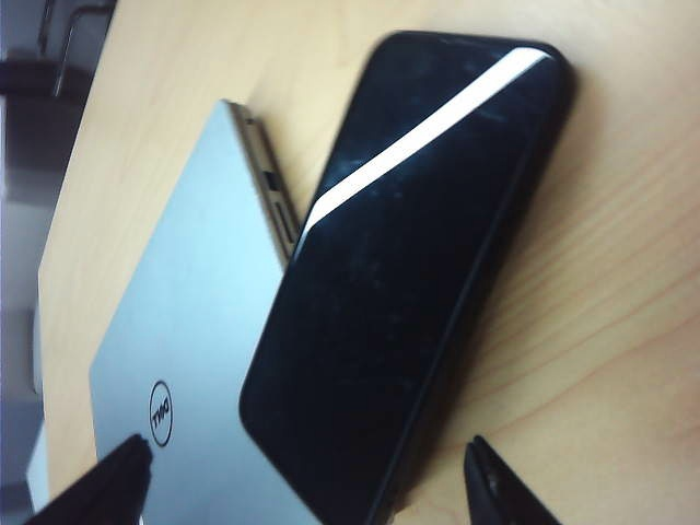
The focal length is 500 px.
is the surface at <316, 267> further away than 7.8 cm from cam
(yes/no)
yes
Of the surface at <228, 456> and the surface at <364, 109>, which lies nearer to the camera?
surface at <364, 109>
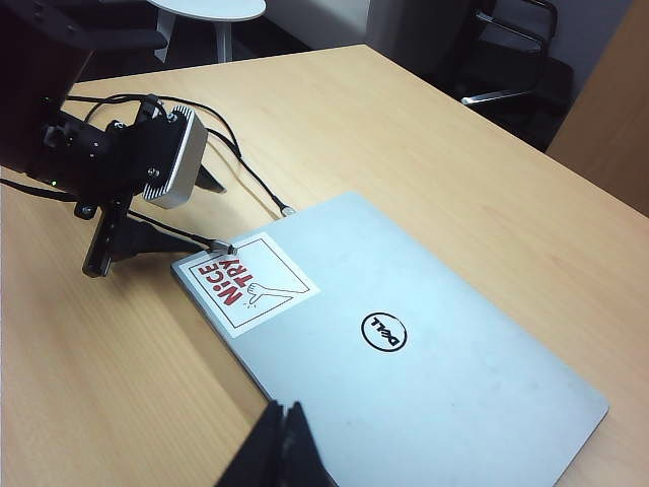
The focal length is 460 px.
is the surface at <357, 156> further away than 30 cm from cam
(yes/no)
yes
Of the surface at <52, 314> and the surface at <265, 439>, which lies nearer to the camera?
surface at <265, 439>
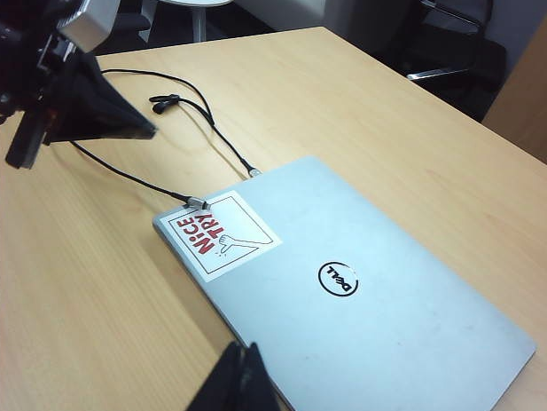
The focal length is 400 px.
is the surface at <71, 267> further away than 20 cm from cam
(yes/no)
yes
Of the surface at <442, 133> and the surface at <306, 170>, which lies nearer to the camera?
surface at <306, 170>
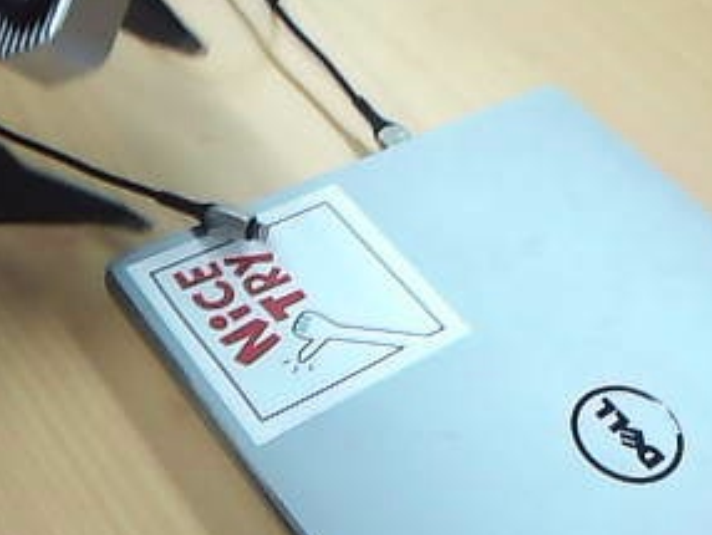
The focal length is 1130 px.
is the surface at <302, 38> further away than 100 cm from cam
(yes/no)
no
